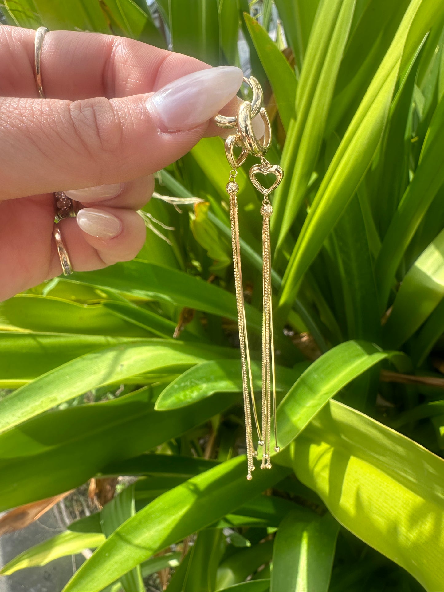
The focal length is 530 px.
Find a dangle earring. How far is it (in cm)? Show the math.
Pixel: (233, 189)
Endpoints: (247, 79), (262, 467)
Size in pixels = sqrt((262 - 247)^2 + (467 - 79)^2) = 388 px
Real size: about 9.2 cm
Distance from the camera = focal length * real size / size in pixels = 530 * 9.2 / 388 = 12.6 cm
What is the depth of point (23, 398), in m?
0.133
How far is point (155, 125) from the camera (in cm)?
11.7
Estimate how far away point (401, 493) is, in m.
0.122
